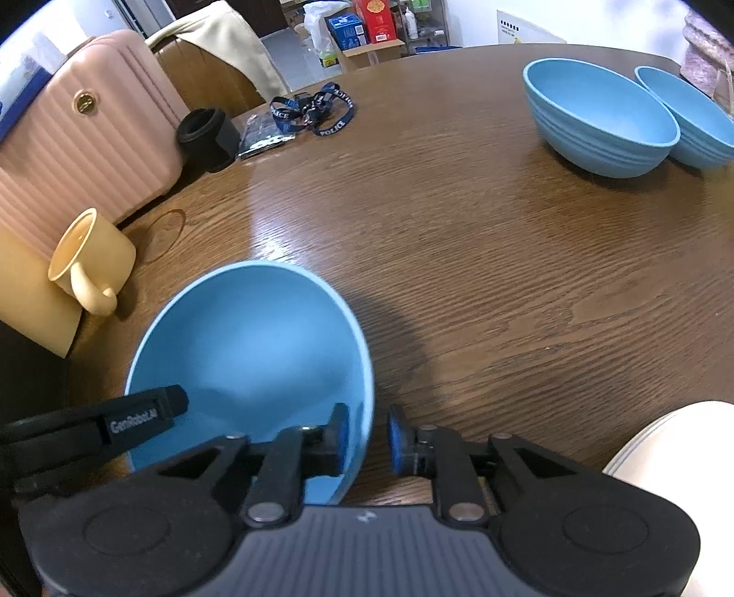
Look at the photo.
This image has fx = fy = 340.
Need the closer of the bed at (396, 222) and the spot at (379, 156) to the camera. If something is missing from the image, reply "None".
None
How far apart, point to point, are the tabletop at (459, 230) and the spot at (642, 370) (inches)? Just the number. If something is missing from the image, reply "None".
6.6
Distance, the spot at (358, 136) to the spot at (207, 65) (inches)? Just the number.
14.6
